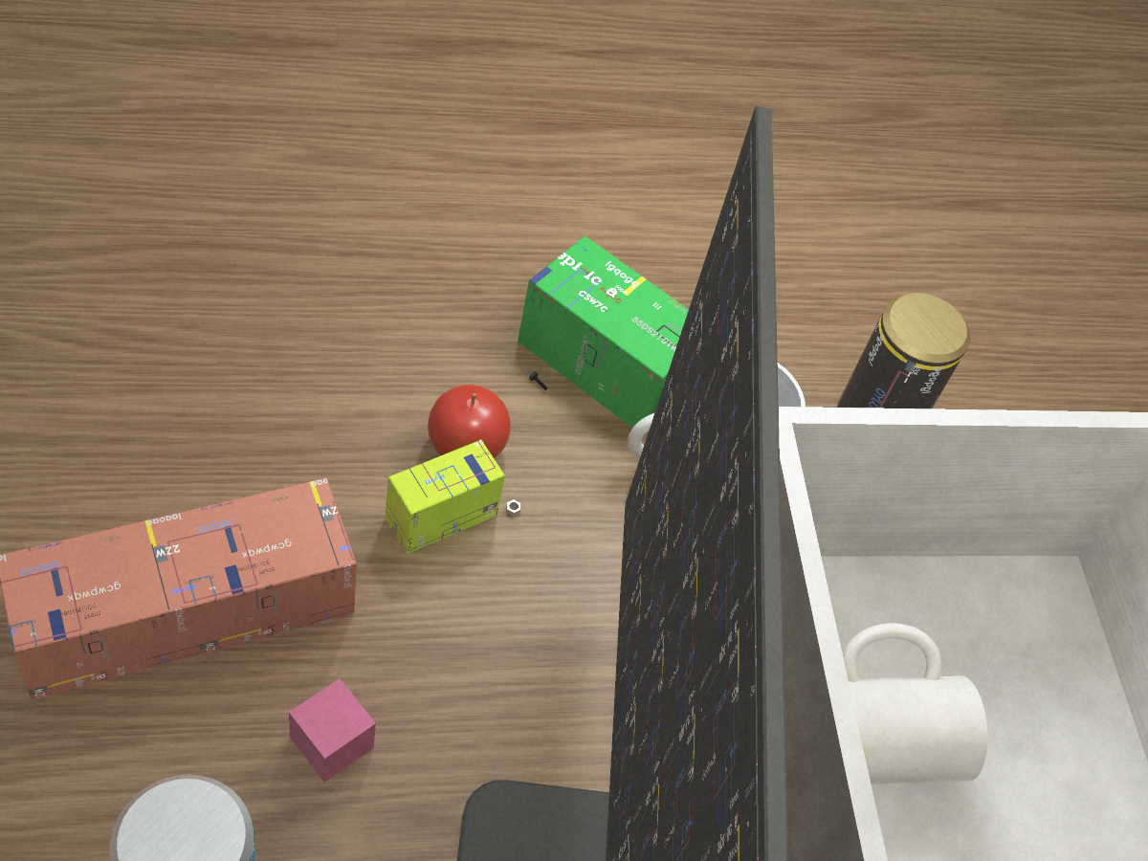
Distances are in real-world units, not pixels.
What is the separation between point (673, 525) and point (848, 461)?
0.248m

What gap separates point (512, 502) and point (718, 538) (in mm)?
436

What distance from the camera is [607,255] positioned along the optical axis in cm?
109.8

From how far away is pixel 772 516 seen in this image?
21.29 inches

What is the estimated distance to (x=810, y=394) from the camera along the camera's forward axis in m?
1.144

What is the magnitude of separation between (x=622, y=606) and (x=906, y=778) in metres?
0.217

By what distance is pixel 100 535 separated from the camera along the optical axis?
90.2 cm

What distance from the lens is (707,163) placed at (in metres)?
1.285

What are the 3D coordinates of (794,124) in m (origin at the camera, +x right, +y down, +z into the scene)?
(0.206, -0.285, 1.333)

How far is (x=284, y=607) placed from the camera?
0.928 meters

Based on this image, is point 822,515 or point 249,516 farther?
point 822,515

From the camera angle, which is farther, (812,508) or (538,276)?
(538,276)

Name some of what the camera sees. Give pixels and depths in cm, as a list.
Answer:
- mug (916, 717): 90.9 cm
- box (443, 496): 97.3 cm

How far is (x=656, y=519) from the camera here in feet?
2.632

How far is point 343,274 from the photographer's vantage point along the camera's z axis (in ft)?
3.758

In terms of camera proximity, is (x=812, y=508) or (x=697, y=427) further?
(x=812, y=508)

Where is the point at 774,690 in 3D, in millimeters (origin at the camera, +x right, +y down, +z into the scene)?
(70, 91, 498)

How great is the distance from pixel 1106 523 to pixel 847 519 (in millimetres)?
201
